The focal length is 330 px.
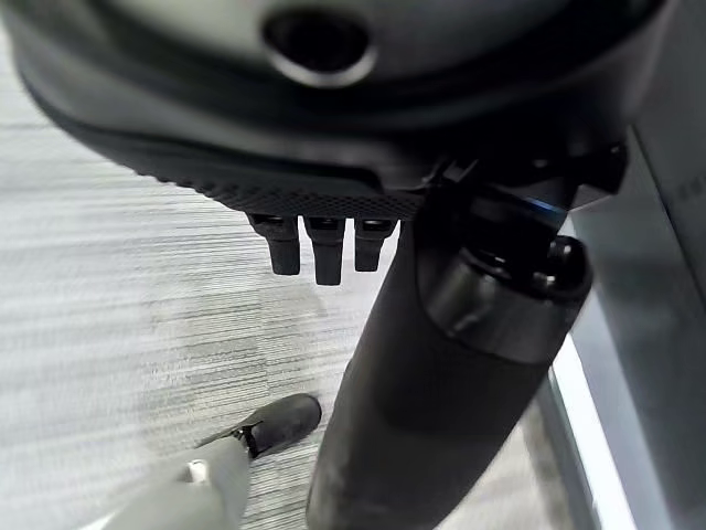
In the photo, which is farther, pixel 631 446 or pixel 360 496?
pixel 631 446

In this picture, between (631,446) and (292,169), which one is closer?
(292,169)

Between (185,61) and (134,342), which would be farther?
(134,342)

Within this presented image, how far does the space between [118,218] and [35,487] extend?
0.42 m

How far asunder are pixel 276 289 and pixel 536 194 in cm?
57.1

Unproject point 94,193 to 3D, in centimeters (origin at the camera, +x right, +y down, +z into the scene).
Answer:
(-47.2, -14.6, 57.8)

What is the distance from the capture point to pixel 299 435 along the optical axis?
0.52 metres

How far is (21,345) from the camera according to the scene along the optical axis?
50.2cm

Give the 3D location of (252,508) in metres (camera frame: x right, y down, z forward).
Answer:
(-0.178, 0.353, 0.515)

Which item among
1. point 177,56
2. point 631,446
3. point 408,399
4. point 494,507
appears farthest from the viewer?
point 494,507

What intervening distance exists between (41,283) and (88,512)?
1.155ft

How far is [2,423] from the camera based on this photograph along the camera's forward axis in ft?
1.56

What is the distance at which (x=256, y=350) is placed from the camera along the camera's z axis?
1.861 feet

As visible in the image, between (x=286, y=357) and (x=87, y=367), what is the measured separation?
0.968 feet

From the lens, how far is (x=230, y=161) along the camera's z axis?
0.06 metres

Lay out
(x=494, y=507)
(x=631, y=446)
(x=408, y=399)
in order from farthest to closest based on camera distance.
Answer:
(x=494, y=507), (x=631, y=446), (x=408, y=399)

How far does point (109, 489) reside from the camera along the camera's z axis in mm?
484

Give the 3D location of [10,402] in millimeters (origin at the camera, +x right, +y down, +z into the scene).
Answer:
(-525, 182, 483)

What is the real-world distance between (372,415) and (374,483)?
0.73 inches

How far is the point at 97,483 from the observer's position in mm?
483

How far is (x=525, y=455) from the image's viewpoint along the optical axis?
609 mm

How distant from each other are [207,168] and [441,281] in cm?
4.9

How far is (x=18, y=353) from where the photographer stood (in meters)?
0.50
